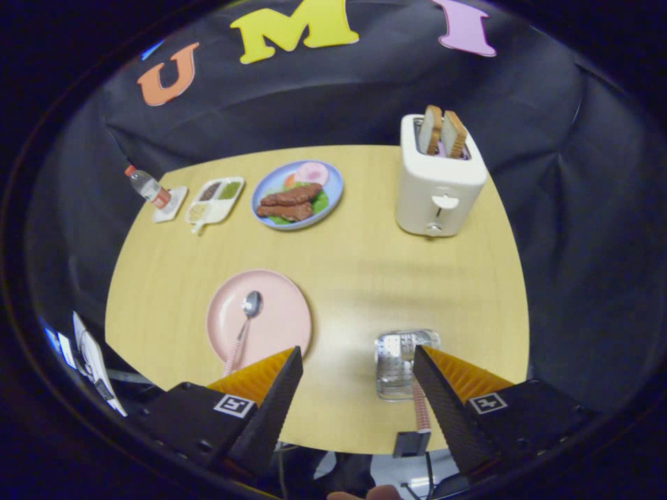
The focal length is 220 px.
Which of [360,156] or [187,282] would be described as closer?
[187,282]

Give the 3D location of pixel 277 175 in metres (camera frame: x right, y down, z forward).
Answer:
(-0.138, -0.203, 0.496)

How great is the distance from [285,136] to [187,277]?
1.795 ft

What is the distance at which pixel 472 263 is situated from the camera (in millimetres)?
351

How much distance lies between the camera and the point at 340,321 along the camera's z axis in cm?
33.9

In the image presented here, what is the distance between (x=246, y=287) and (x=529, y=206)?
1.002 metres

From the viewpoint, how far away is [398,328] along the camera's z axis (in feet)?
1.043

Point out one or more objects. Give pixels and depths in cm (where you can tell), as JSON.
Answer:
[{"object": "toaster", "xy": [438, 187], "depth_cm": 26.7}, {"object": "pink checked handle", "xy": [422, 410]}, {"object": "pink plate", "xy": [274, 316], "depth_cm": 35.4}, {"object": "divided tray", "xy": [215, 200], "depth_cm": 50.3}, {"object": "worktop", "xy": [357, 278], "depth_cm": 37.2}, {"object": "spoon", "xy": [244, 326], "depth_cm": 35.0}]

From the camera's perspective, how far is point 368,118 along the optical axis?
0.538 metres

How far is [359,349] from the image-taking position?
312 mm

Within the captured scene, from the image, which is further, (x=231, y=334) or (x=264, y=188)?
(x=264, y=188)

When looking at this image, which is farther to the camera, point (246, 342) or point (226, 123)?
point (226, 123)

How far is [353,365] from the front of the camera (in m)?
0.301

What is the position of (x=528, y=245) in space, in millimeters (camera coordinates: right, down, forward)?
(790, -27, 657)

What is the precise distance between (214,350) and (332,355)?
0.211 metres

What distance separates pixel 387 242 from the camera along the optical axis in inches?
15.61

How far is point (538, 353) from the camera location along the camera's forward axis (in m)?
0.485

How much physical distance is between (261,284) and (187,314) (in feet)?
0.678
